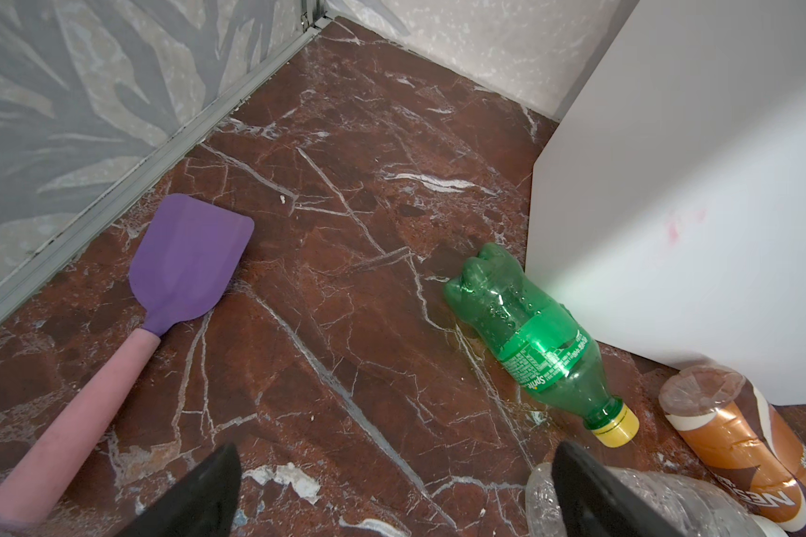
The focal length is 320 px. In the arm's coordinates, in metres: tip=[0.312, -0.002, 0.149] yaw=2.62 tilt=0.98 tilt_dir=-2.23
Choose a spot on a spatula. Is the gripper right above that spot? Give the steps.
Spatula: at (196, 238)
Going straight down, the gripper lands at: (352, 466)
Offset right in the picture ≈ -0.129 m
Offset up in the picture ≈ 0.143 m
Picture right, in the arm's axes = (cos(yaw), sin(yaw)) = (cos(2.62), sin(2.62)) = (-0.867, 0.498)
Picture up, in the arm's axes = (-sin(yaw), cos(yaw)) = (-0.498, -0.867)
Move = offset right * picture right + offset up * picture up = -0.129 * (-0.867, 0.498) + 0.143 * (-0.498, -0.867) = (0.041, -0.188) m
Goal = tip + move = (0.312, -0.002) + (0.041, -0.188) = (0.353, -0.190) m
Length of the move = sqrt(0.041^2 + (-0.188)^2) = 0.192 m
Lined up (within 0.02 m)? 0.192 >= 0.02, so no
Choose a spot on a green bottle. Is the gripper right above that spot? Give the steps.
Green bottle: at (535, 338)
Going straight down, the gripper lands at: (352, 466)
Offset right in the picture ≈ 0.117 m
Offset up in the picture ≈ 0.072 m
Picture right, in the arm's axes = (cos(yaw), sin(yaw)) = (cos(2.62), sin(2.62)) = (-0.867, 0.498)
Picture up, in the arm's axes = (-sin(yaw), cos(yaw)) = (-0.498, -0.867)
Move = offset right * picture right + offset up * picture up = 0.117 * (-0.867, 0.498) + 0.072 * (-0.498, -0.867) = (-0.137, -0.004) m
Goal = tip + move = (0.312, -0.002) + (-0.137, -0.004) = (0.175, -0.006) m
Length of the move = sqrt((-0.137)^2 + (-0.004)^2) = 0.137 m
Lined up (within 0.02 m)? 0.137 >= 0.02, so no
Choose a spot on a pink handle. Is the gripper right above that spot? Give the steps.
Pink handle: at (26, 496)
Going straight down, the gripper lands at: (352, 466)
Offset right in the picture ≈ -0.163 m
Offset up in the picture ≈ -0.012 m
Picture right, in the arm's axes = (cos(yaw), sin(yaw)) = (cos(2.62), sin(2.62)) = (-0.867, 0.498)
Picture up, in the arm's axes = (-sin(yaw), cos(yaw)) = (-0.498, -0.867)
Move = offset right * picture right + offset up * picture up = -0.163 * (-0.867, 0.498) + (-0.012) * (-0.498, -0.867) = (0.147, -0.071) m
Goal = tip + move = (0.312, -0.002) + (0.147, -0.071) = (0.459, -0.073) m
Length of the move = sqrt(0.147^2 + (-0.071)^2) = 0.163 m
Lined up (within 0.02 m)? 0.163 >= 0.02, so no
